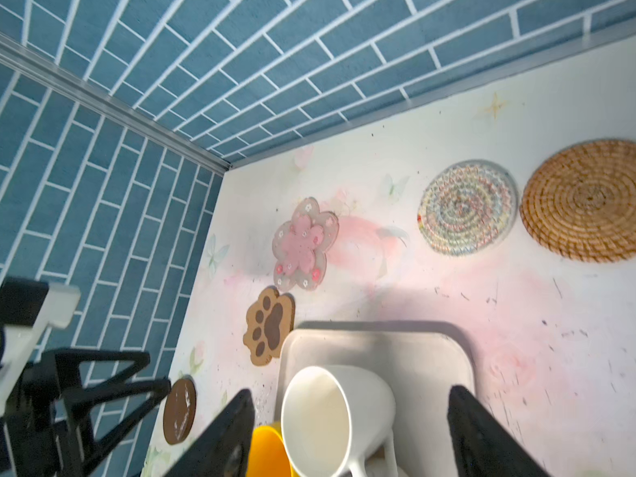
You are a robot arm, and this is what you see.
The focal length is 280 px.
Which way to the rattan coaster located at column 602, row 207 from the tool tip, left or right? Right
Is the target, the patterned coaster located at column 467, row 215, left or right of where the fingers are? Right
how far is the tray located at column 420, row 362 off the gripper centerline, left or right? Right 82 mm
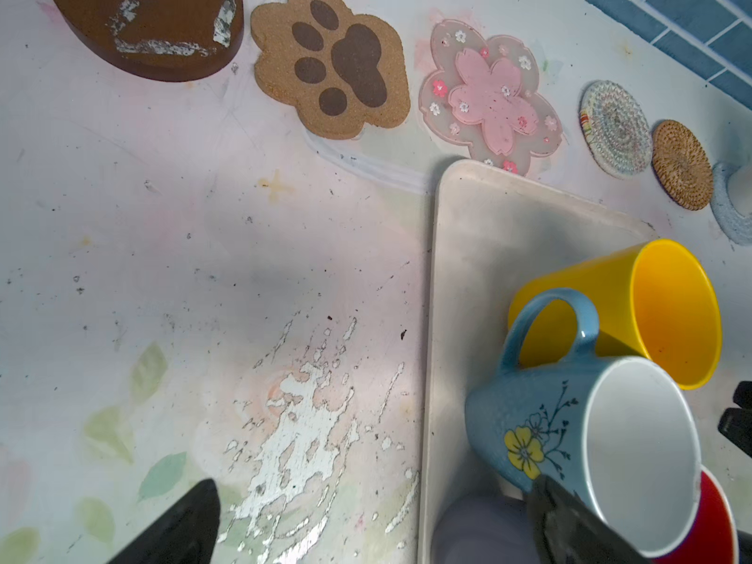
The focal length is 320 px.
Which way to the blue handle from the tool tip, left or right? Right
Is the target, the blue cup, left or right of where the fingers are? Right
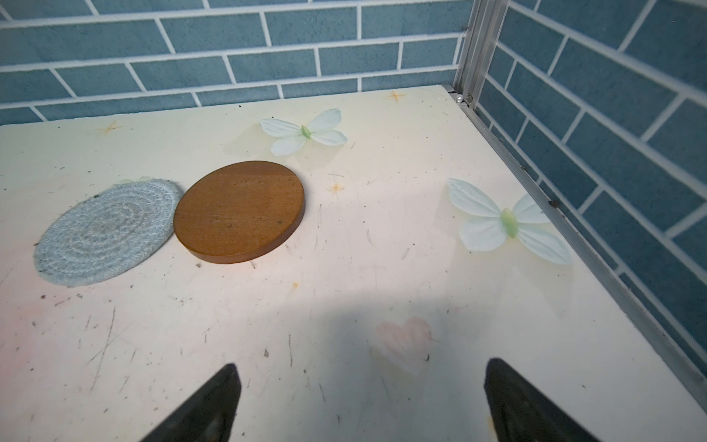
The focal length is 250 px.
Which way to the back brown disc from the tool tip, left or right? Left
